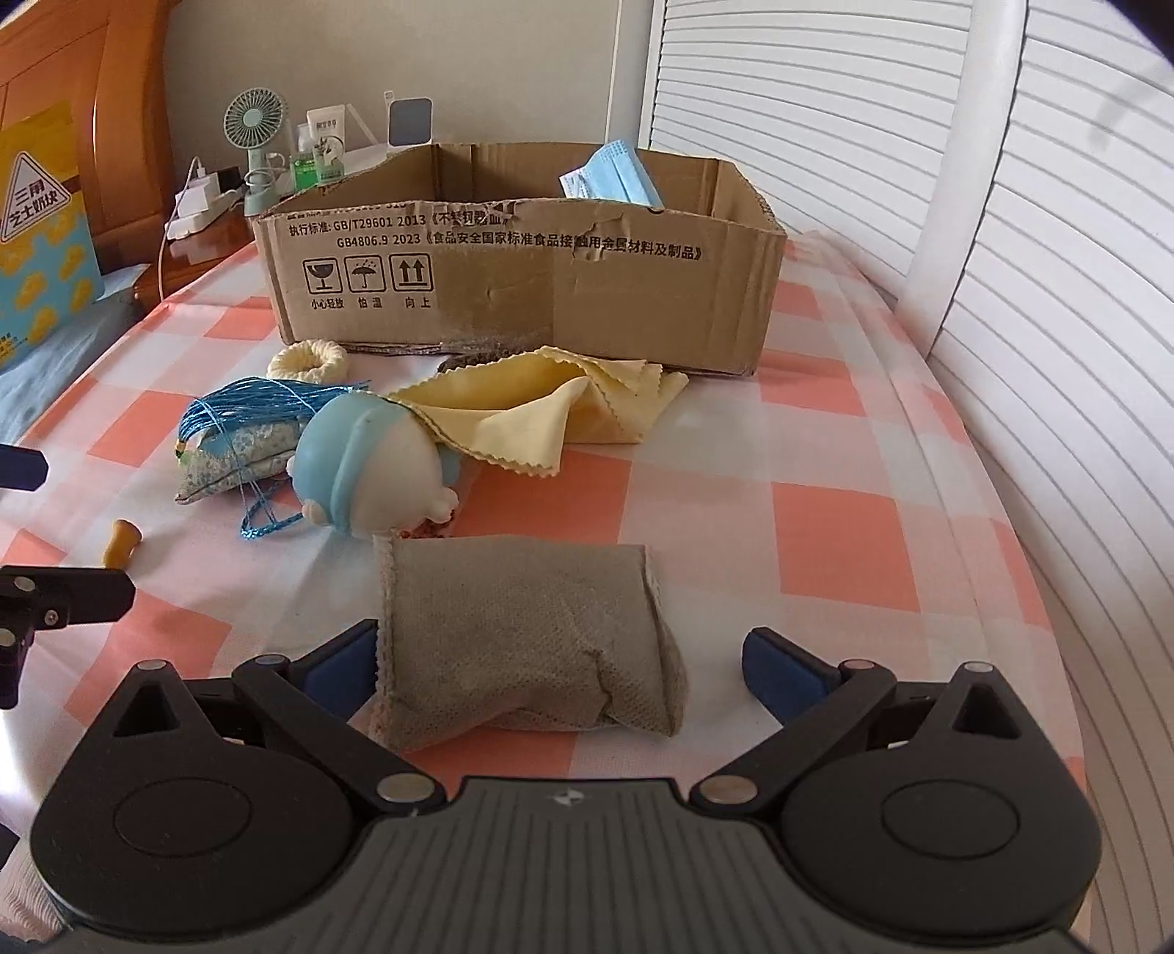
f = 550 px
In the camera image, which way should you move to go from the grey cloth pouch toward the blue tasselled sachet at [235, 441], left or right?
left
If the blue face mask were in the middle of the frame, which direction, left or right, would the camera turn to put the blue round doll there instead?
left
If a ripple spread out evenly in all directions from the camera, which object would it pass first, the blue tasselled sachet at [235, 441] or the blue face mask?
the blue tasselled sachet
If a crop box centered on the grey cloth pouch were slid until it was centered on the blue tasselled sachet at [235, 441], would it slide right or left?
left
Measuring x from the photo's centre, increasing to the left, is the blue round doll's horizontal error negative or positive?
positive
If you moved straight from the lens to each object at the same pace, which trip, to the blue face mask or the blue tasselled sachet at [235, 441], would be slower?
the blue face mask
